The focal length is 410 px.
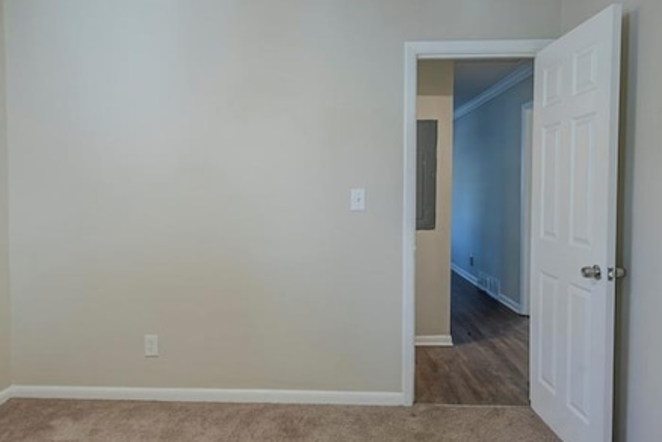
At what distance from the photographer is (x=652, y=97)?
5.33 ft

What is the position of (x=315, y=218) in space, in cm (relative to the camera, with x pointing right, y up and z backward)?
(-9, 2, -238)

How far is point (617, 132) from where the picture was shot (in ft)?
5.50

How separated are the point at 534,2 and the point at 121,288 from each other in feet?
9.43

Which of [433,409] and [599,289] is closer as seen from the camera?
[599,289]

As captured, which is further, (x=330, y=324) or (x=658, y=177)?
(x=330, y=324)

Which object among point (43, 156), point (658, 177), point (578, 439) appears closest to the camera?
point (658, 177)

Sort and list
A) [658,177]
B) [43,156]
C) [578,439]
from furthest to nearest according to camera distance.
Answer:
1. [43,156]
2. [578,439]
3. [658,177]

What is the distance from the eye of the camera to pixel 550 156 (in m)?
2.10

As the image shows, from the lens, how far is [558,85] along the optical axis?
2.01 metres

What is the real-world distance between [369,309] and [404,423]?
1.97ft

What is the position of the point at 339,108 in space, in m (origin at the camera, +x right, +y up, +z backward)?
(0.05, 0.65, -2.31)

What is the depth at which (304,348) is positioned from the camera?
246 cm

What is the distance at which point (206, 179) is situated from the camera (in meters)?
2.37

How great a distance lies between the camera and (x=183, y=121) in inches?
91.9

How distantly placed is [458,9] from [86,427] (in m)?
3.02

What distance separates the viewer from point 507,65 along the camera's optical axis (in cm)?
379

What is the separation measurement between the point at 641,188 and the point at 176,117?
2.31m

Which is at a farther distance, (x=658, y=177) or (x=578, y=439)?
(x=578, y=439)

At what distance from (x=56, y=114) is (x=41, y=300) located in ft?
3.62

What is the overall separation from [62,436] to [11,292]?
0.90m

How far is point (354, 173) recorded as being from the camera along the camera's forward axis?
2.35 meters

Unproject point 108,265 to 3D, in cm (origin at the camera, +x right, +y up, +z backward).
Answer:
(-132, -25, -244)
